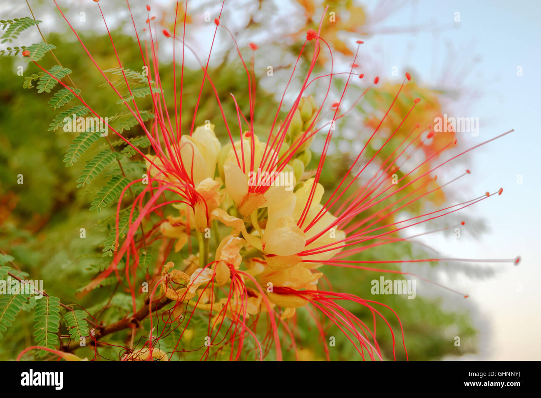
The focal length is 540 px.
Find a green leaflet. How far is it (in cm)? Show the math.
Position in the image: (47, 322)
Opposite edges: (44, 354), (48, 297)
Apparent size = √((48 - 44)² + (354 - 297)²) = 57 px
True size ≈ 2.2 cm
Distance from the camera = focal length × true size / apparent size = 540 × 2.2 / 57 = 20.8 cm
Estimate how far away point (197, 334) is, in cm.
26.1
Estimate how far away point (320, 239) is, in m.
0.22
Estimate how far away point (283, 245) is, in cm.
20.1
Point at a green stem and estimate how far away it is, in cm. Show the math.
Position in the image: (203, 249)
Opposite edges: (200, 232), (204, 267)
Apparent size = √((204 - 200)² + (267 - 232)²) = 35 px
True size ≈ 1.4 cm
Distance from the camera = focal length × true size / apparent size = 540 × 1.4 / 35 = 21.6 cm
